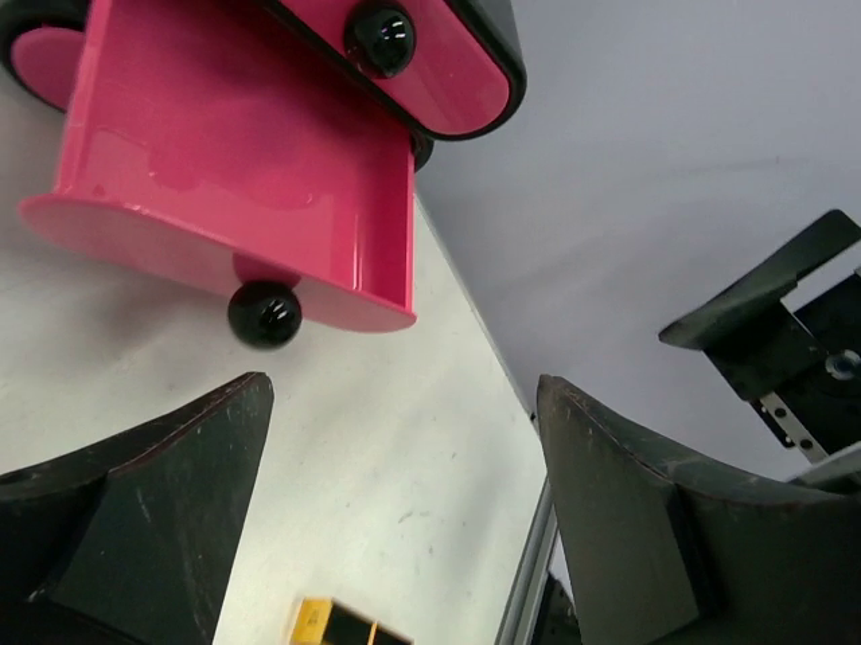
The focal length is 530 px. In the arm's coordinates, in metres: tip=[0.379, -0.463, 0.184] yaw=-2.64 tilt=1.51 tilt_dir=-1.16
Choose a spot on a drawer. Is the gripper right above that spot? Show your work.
Drawer: pixel (229, 176)
Where the gripper would land: (121, 482)
Gap right in the image ≈ -0.026 m (as if seen from straight overhead; perspective puts the point's pixel right of the landing spot)
Gap up in the image ≈ 0.120 m
Image right, in the arm's axes = (cos(yaw), sin(yaw)) = (cos(-2.64), sin(-2.64)) = (-0.877, -0.481)
Image up, in the arm's axes = (-sin(yaw), cos(yaw)) = (0.481, -0.877)
Move = gap right × image right + gap up × image up = -0.026 × (-0.877, -0.481) + 0.120 × (0.481, -0.877) = (0.081, -0.093) m
Goal = tip + move = (0.379, -0.463) + (0.081, -0.093) = (0.460, -0.556) m
Length of the move = √(0.081² + (-0.093)²) = 0.123 m
Lined up (within 0.02 m)? 0.123 ≥ 0.02, so no
